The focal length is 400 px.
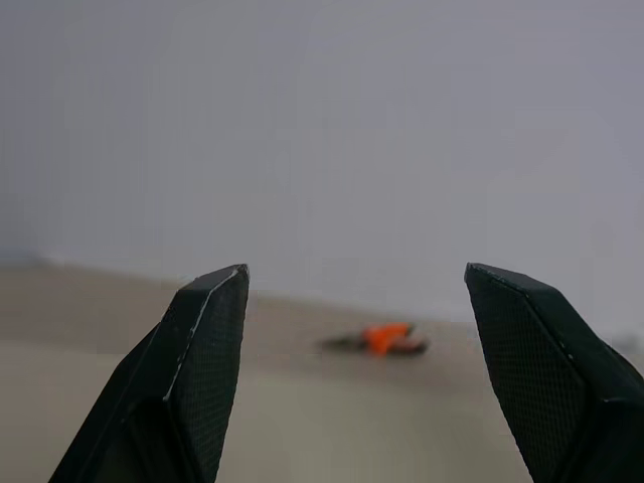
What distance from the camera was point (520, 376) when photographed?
7.5cm

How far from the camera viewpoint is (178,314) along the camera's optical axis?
69 mm

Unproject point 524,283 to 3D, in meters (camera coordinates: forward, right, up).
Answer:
(0.079, 0.040, -0.008)

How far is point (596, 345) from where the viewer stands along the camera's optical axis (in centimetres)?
6.3

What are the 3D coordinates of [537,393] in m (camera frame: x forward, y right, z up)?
(0.069, 0.038, -0.026)

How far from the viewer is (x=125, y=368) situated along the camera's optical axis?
62 mm

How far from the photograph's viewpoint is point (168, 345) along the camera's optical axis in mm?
63

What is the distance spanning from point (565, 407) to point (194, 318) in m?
0.061

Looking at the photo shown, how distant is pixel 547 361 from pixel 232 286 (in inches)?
2.44

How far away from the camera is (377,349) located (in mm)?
550

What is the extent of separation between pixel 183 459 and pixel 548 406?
0.198ft

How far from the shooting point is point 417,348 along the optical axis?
1.909 feet

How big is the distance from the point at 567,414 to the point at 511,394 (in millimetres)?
17

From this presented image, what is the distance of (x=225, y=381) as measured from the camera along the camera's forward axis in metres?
0.081

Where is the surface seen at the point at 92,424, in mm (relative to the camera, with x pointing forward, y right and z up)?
(56, -33, -26)

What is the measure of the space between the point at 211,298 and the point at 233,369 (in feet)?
0.077

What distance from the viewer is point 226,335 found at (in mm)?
83

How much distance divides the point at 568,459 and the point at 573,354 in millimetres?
16
